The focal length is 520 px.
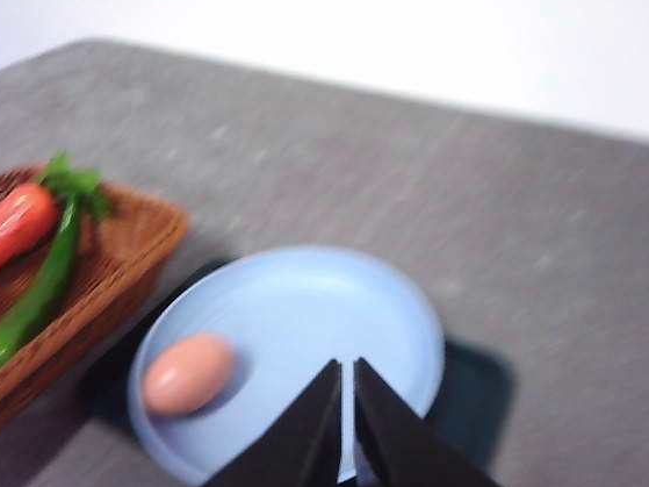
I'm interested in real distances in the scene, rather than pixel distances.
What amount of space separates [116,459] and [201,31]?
0.682 meters

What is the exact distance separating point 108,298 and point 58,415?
8.3 cm

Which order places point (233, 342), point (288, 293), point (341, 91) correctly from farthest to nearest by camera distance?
point (341, 91) > point (288, 293) > point (233, 342)

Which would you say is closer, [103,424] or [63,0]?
[103,424]

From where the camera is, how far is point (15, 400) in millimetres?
331

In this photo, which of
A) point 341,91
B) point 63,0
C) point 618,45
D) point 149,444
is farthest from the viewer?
point 63,0

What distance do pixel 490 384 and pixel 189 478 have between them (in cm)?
20.0

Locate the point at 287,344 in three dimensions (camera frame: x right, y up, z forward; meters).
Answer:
(-0.027, -0.074, 0.384)

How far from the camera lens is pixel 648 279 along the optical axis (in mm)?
439

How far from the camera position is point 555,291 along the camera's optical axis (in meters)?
0.431

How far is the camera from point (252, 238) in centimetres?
49.8

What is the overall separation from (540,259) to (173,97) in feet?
1.791

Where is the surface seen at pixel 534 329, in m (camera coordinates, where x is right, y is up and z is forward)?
(0.162, -0.066, 0.399)

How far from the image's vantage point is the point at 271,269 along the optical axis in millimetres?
422

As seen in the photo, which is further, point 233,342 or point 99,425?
point 233,342

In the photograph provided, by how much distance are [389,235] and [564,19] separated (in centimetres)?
33.2

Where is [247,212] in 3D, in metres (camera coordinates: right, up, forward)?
(-0.077, 0.032, 0.531)

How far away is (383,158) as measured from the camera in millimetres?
610

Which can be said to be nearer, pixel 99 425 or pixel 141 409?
pixel 141 409

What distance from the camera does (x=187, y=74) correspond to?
2.671ft

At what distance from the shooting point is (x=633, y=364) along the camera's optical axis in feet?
1.215

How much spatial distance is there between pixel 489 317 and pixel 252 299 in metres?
0.187

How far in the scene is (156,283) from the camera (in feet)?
1.406
